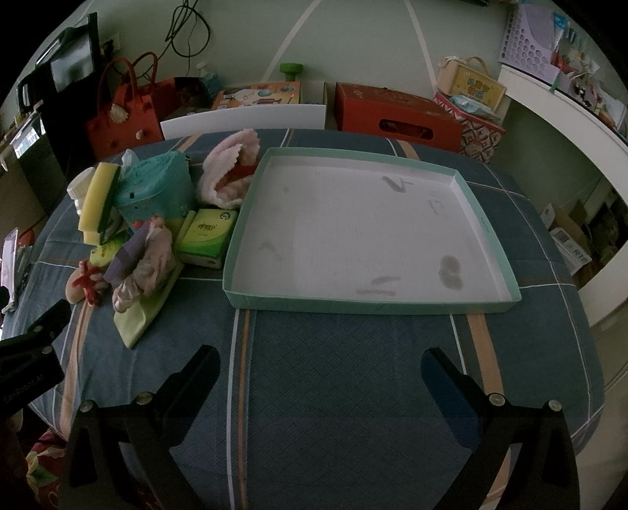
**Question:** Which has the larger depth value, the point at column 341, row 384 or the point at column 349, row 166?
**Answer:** point at column 349, row 166

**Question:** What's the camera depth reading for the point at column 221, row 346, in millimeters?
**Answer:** 187

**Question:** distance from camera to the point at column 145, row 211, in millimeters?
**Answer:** 196

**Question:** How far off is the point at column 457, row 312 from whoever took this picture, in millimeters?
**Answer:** 208

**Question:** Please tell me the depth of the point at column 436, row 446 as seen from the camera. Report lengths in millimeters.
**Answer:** 145

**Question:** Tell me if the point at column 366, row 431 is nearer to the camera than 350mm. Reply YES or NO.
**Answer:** YES

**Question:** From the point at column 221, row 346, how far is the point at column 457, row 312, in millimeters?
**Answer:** 221

